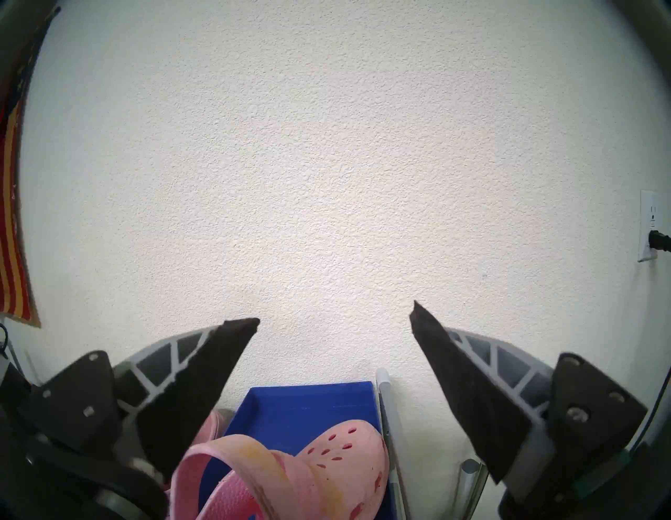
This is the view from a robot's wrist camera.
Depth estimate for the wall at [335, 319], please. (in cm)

32.6 cm, roughly.

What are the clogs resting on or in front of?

The clogs are at the blue tray, overlapping it.

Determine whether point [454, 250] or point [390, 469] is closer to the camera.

Point [390, 469] is the nearer one.

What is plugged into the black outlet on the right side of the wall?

The outlet is white, not black, and a black plug is in it.

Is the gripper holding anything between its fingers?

No, the gripper's fingers are open and not holding anything.

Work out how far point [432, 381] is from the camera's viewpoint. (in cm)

Its depth is about 33.0 cm.

